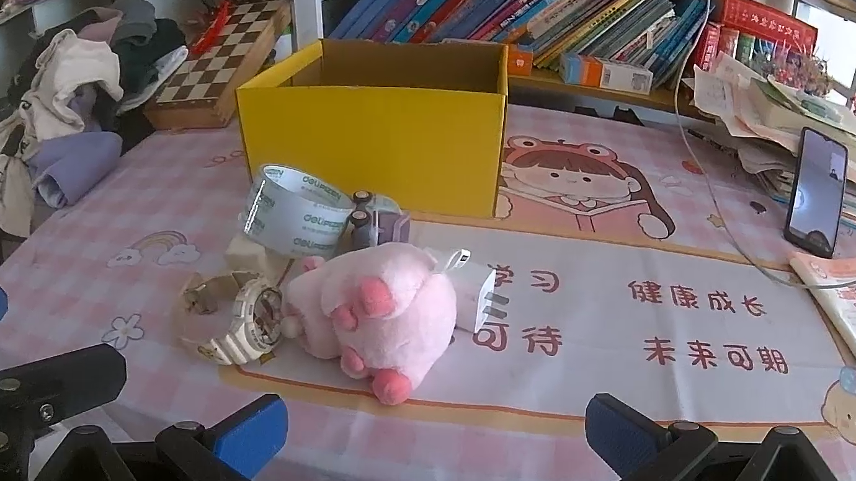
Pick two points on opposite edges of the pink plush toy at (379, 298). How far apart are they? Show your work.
Physical span ≈ 7.5 cm
Edges: (340, 355), (415, 247)
Span in the image = √((415 - 340)² + (355 - 247)²) = 131 px
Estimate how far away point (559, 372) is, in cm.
28.8
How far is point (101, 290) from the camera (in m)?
0.333
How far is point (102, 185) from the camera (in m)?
0.474
